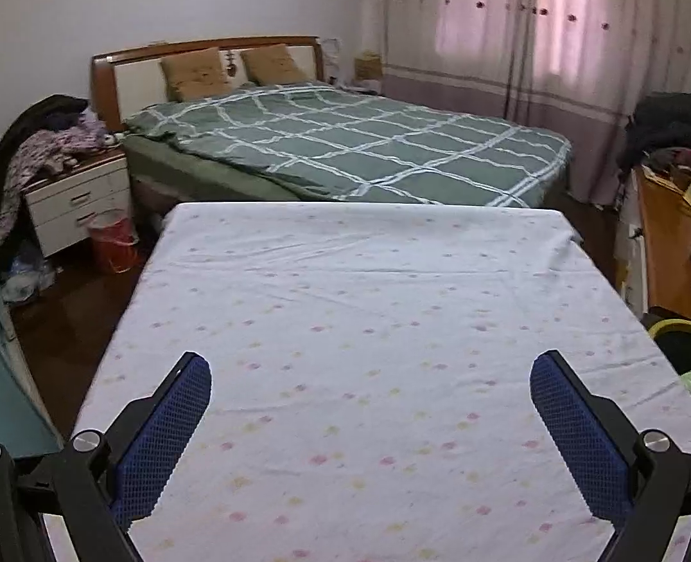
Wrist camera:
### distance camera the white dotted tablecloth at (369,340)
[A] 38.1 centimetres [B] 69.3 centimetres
A

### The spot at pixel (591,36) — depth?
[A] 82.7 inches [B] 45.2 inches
A

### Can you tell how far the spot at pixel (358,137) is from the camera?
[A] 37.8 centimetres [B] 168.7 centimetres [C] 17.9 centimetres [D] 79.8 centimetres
B

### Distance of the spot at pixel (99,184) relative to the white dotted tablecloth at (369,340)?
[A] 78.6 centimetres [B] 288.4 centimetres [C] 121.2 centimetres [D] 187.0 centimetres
D

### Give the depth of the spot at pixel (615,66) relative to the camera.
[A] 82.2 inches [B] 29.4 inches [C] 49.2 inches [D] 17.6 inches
A

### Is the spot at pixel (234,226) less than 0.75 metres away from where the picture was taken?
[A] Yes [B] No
A

